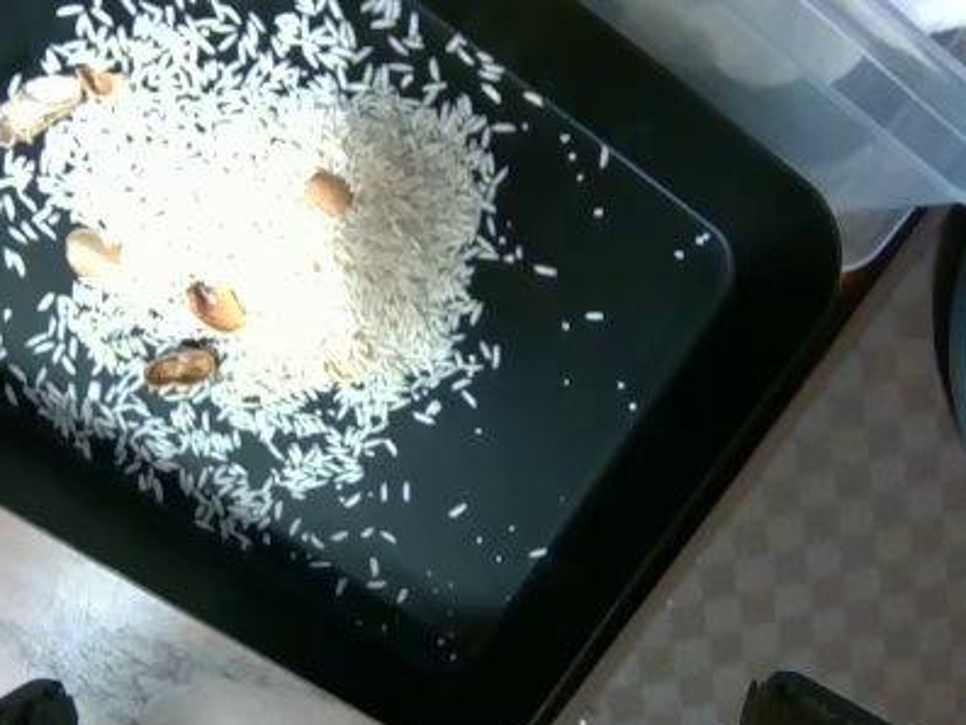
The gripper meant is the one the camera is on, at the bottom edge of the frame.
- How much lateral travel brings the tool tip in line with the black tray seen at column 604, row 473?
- Right: 6.4 centimeters.
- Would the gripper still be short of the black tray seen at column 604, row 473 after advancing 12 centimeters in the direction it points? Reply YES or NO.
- YES.
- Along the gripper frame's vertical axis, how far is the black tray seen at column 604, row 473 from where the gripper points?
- Down: 5.0 centimeters.
